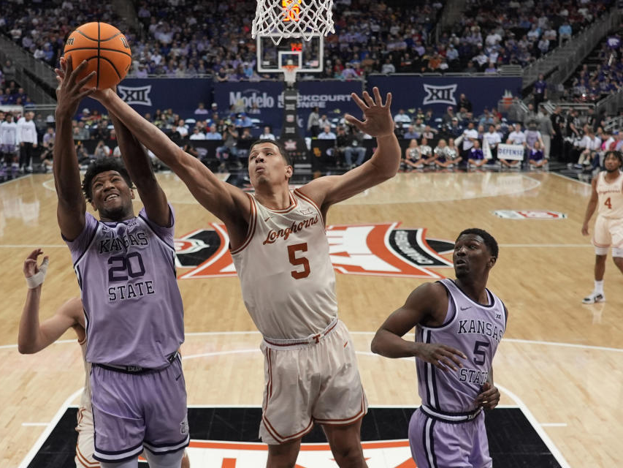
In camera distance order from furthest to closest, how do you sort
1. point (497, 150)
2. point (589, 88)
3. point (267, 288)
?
point (589, 88) → point (497, 150) → point (267, 288)

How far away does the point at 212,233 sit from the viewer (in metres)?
12.7

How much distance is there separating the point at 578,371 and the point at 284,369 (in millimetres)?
4006

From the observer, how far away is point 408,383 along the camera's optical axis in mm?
6404

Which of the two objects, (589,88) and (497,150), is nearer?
(497,150)

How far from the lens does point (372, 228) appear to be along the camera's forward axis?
13.0m

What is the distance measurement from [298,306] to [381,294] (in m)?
5.69

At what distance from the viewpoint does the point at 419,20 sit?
107ft

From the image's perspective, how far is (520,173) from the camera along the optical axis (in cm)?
2171

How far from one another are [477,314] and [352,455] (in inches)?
37.1

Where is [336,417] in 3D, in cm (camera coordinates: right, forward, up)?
(12, 363, -88)

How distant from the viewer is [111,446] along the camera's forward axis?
328 cm

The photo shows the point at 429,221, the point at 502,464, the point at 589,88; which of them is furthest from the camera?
the point at 589,88

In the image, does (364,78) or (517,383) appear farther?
(364,78)

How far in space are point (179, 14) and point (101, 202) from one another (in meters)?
31.3

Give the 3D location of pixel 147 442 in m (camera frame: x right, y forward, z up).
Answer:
(-0.75, 3.43, -0.94)

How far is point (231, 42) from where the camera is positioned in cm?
3044

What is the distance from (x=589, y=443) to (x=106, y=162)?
12.7 ft

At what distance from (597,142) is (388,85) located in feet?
26.7

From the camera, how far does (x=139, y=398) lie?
335 cm

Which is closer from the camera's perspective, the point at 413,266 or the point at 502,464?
the point at 502,464

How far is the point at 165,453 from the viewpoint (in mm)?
3429

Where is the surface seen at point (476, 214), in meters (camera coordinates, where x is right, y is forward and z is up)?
(3.22, 14.58, 0.38)
